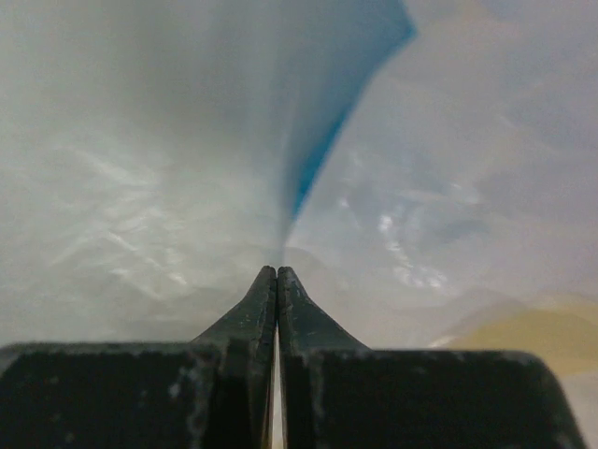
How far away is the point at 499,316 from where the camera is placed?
0.246m

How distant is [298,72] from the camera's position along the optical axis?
185mm

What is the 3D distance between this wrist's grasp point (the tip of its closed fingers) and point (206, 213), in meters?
0.046

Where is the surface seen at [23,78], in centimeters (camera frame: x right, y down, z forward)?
(-8.8, -4.7, 12.3)

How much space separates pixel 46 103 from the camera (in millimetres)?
128

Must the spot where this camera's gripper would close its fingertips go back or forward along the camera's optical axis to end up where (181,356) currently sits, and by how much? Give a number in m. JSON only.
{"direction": "back", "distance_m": 0.116}

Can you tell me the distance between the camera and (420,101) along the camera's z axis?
222mm

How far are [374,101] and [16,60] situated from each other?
15.9 centimetres

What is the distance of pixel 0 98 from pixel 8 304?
7.0cm

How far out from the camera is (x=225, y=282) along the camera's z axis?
191 mm

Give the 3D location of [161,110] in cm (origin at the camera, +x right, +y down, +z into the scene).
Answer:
(-5.3, -4.4, 15.2)

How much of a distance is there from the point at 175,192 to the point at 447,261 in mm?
162

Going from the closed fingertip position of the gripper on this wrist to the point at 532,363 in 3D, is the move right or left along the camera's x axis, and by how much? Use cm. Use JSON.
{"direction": "right", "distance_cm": 2.9}

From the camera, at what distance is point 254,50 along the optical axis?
16.8 cm

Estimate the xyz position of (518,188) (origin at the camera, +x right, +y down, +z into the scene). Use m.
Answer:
(0.128, -0.021, 0.242)

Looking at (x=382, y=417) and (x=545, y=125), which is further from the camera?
(x=545, y=125)

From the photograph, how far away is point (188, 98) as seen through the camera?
15.7cm

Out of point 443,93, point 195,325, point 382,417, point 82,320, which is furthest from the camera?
point 443,93

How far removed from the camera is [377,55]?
0.692 feet

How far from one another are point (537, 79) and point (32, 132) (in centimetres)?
25.4

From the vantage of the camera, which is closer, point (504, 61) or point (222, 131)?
point (222, 131)

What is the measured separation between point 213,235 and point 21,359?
148mm

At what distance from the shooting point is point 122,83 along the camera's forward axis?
141 mm

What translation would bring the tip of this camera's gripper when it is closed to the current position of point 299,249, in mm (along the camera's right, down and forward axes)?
(9, -4, 61)

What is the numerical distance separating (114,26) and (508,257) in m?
0.238

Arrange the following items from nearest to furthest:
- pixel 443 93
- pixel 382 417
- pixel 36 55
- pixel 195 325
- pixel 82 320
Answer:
pixel 382 417
pixel 36 55
pixel 82 320
pixel 195 325
pixel 443 93
